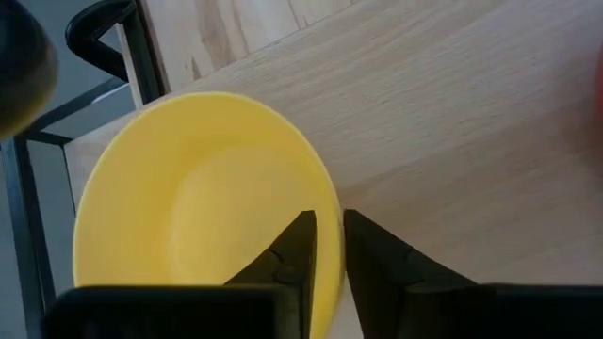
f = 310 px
Q: Left of the end effector or right of it, where's the yellow mini bowl seen at (198, 187)?
A: Left
Q: How deep is the yellow mini bowl seen at (198, 187) relative to the fingertips, in the gripper's pointing direction, in centimetres?
A: 4.2 centimeters
